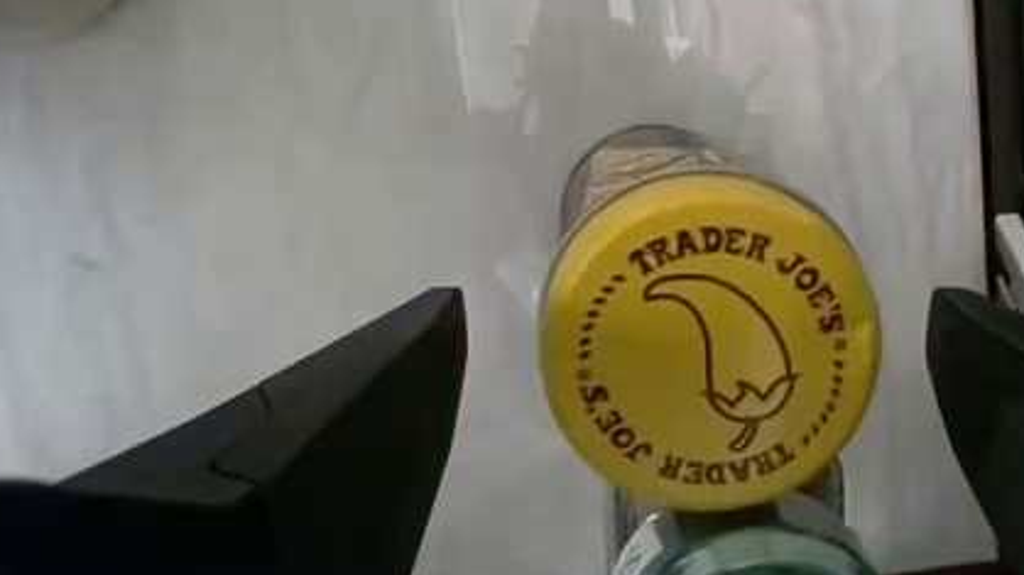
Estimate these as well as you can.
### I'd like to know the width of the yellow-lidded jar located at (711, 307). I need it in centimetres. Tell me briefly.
4.6 cm, roughly.

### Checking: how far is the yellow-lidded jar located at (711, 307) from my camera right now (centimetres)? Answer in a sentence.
I'd estimate 10.5 cm.

